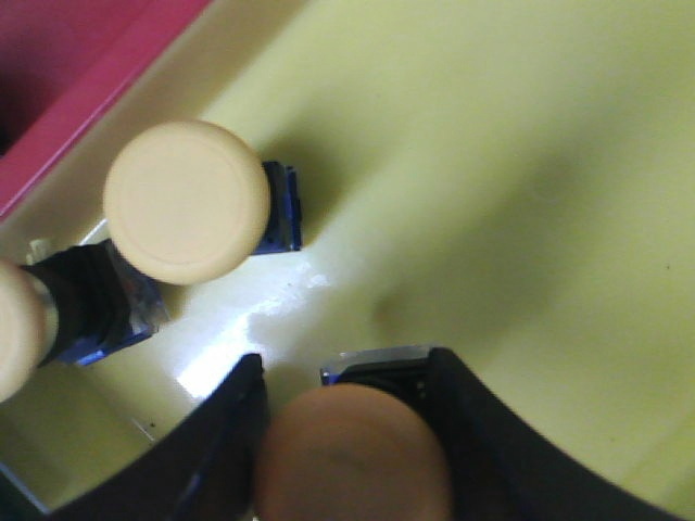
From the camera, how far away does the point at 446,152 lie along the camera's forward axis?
0.20 m

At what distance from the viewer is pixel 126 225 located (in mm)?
125

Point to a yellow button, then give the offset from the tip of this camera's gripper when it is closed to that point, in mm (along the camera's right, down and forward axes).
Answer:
(353, 457), offset (-1, 5, -23)

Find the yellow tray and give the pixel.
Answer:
(521,163)

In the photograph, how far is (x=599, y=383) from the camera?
19.2 centimetres

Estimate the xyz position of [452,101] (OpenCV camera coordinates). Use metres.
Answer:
(0.039, -0.053, 0.195)

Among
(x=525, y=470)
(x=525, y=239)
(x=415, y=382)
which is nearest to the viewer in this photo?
(x=525, y=470)

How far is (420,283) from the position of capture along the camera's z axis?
196mm

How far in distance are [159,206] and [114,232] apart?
1.2cm

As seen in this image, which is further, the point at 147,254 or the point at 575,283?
the point at 575,283

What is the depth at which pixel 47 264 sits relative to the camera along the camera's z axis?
162 mm

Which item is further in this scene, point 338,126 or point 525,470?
point 338,126

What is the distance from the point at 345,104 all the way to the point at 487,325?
0.314 ft

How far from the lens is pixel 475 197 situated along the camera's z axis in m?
0.20

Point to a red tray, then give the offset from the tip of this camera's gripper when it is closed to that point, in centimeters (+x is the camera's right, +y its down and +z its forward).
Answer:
(65, 65), offset (-10.7, -10.0, 8.6)

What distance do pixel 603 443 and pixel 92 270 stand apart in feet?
0.60

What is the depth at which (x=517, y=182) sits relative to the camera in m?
0.19

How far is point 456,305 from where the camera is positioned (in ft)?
0.64

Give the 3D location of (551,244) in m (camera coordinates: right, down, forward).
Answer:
(0.074, -0.001, 0.193)

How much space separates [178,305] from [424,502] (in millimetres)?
136
